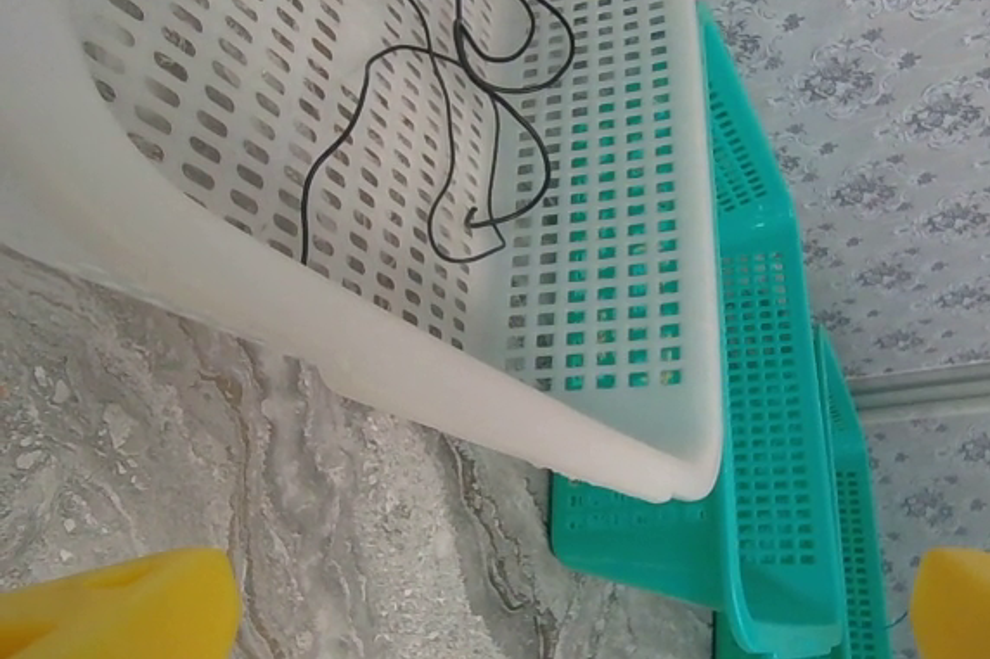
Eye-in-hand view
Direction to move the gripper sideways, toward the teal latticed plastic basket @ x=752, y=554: right.
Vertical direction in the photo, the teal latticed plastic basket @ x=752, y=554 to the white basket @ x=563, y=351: up.
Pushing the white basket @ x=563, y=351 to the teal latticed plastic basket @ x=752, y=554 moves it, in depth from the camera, farther
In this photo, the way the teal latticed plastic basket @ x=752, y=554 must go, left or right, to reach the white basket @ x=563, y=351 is left.
